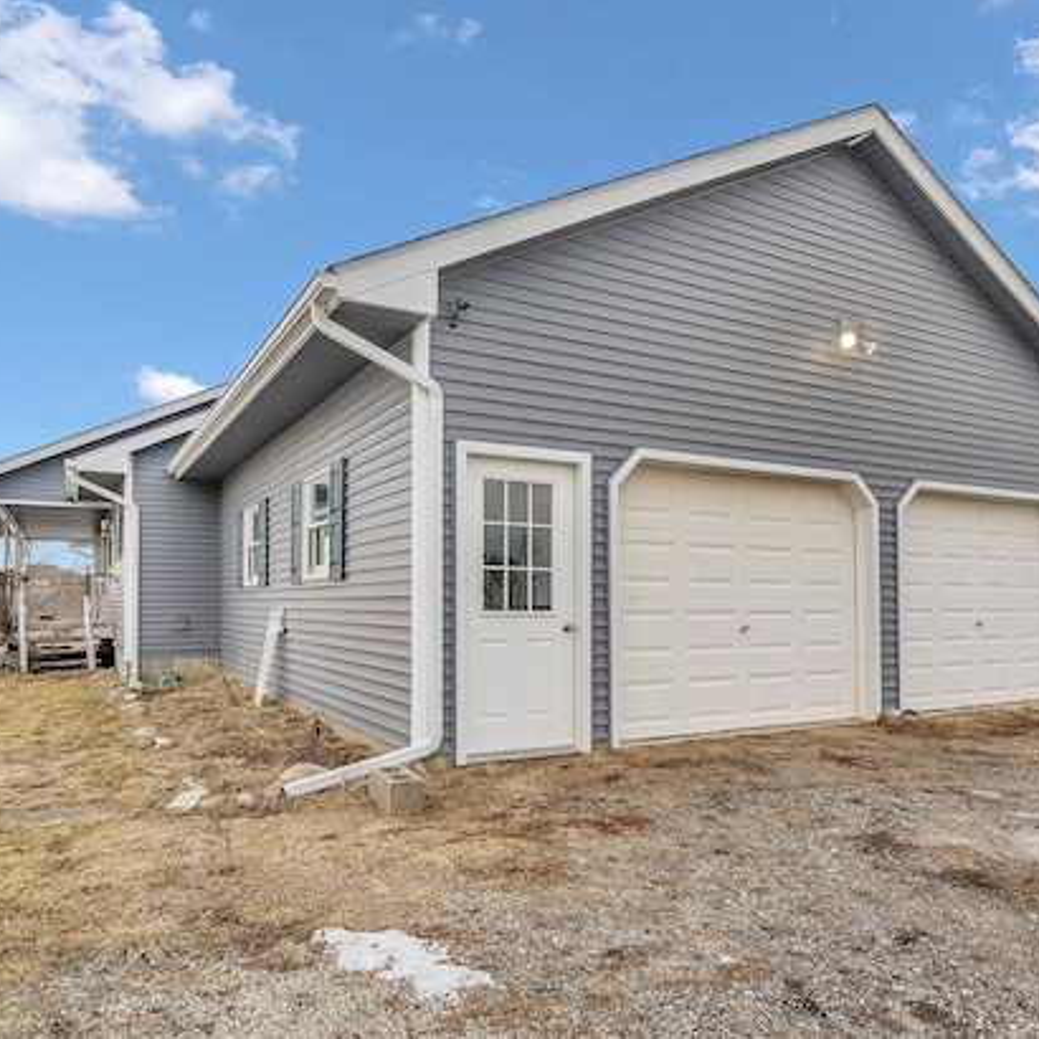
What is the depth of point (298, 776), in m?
5.082
